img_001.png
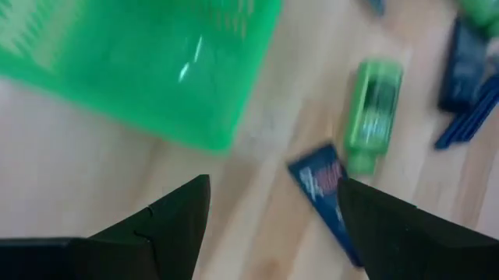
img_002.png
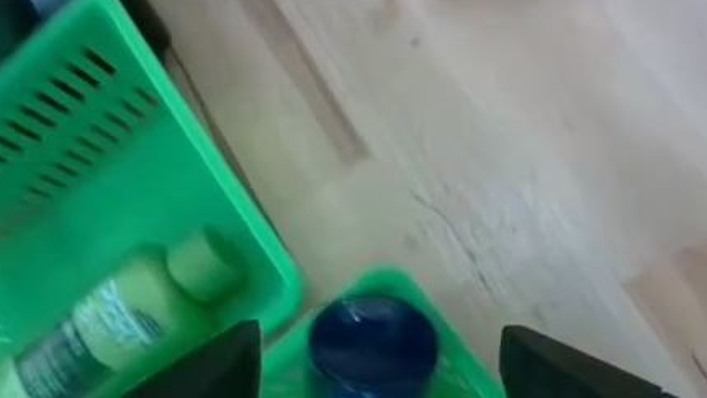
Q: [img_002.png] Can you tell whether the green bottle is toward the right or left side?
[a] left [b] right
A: [a]
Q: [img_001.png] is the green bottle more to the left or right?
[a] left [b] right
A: [b]
